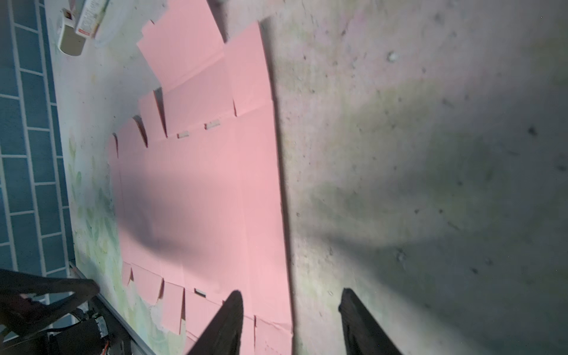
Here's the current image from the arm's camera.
How far away does the spot at (218,226) sit from the point where this was shot?
Answer: Approximately 175 mm.
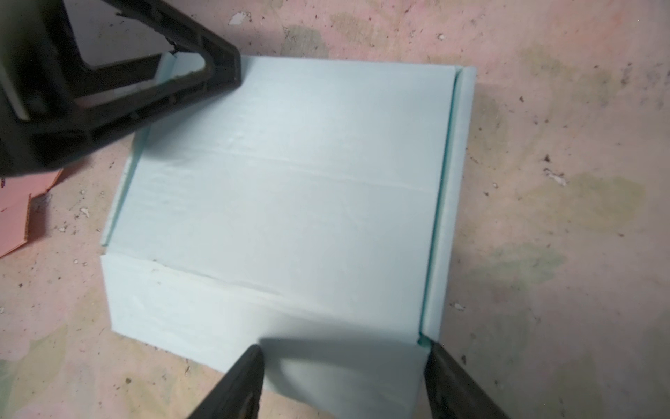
How far away does the spot at (499,286) sit from the point where this was shot?
Answer: Approximately 117 mm.
